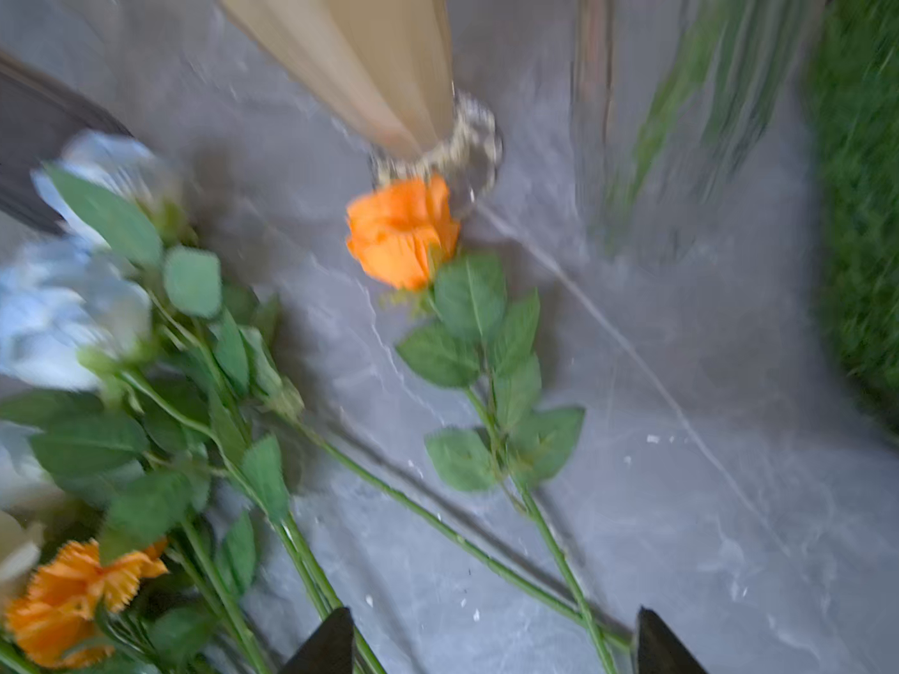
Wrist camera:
Is the pointing axis of your fingers within 30 mm of the single orange rose near (x=400, y=228)? No
Advance the TCP 450 mm along its approach direction: would it remain short of the single orange rose near (x=400, y=228)? No
